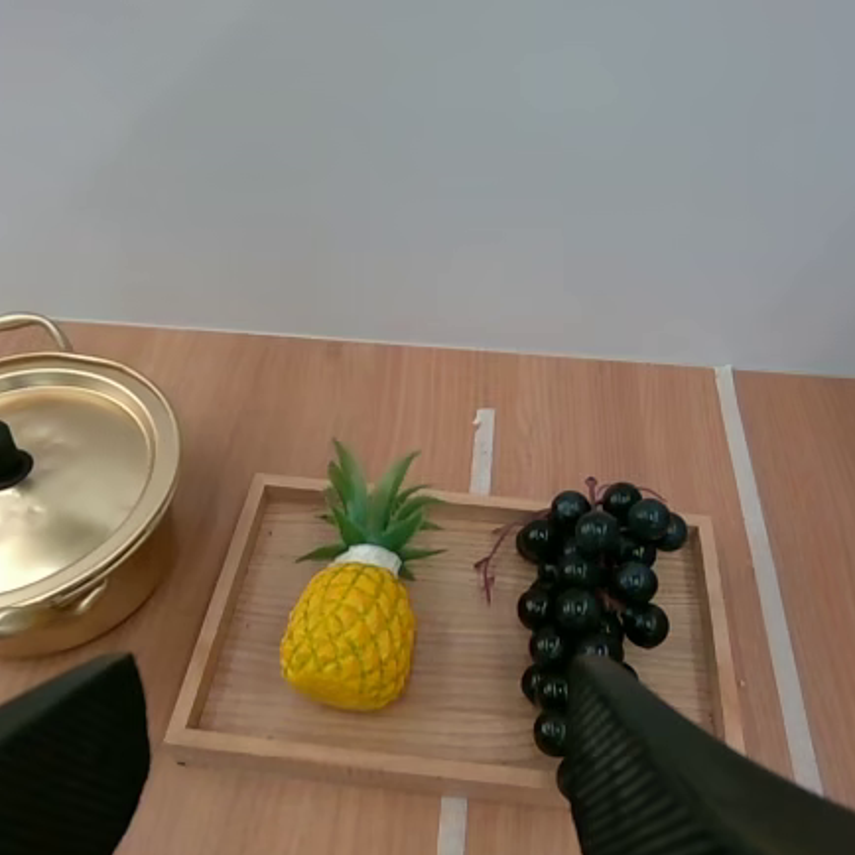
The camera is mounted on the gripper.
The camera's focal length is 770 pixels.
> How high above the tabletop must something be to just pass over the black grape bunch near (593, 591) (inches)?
2.8 in
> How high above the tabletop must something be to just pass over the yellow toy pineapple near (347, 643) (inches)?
2.6 in
